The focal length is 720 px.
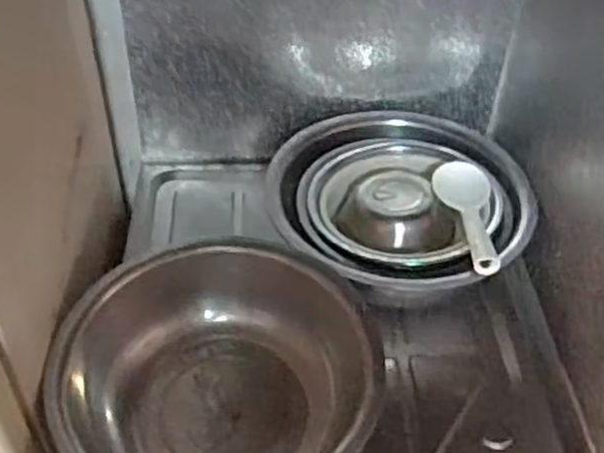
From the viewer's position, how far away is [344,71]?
104.5 cm

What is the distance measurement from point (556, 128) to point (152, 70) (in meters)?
0.555

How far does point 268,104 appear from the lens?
42.65 inches

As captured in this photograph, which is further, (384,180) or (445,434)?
(384,180)

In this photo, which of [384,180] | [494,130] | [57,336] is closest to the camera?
[57,336]

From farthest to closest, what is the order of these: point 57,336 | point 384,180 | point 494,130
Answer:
point 494,130 → point 384,180 → point 57,336

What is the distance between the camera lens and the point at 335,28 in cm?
99.9

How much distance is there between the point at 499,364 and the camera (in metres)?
0.878

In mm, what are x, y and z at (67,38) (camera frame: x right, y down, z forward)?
(-275, -220, 839)

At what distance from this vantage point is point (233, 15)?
0.985m

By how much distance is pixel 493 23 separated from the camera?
39.26 inches

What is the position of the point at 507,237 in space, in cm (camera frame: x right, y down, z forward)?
(25.1, 1.4, 89.3)

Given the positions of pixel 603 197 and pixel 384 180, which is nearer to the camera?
pixel 603 197

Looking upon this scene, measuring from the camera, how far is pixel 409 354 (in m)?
0.890

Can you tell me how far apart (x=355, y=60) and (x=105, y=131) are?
36.7cm

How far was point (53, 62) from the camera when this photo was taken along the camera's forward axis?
78.8 centimetres

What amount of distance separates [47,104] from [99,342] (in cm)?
26.4

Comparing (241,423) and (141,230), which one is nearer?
(241,423)

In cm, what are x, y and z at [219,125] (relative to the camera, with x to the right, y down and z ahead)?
(-12.8, -15.6, 111.0)

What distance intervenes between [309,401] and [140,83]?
1.745 feet

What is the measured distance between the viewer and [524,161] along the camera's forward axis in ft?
3.238

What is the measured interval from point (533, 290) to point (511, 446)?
0.795 ft

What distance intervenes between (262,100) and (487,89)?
0.333 meters
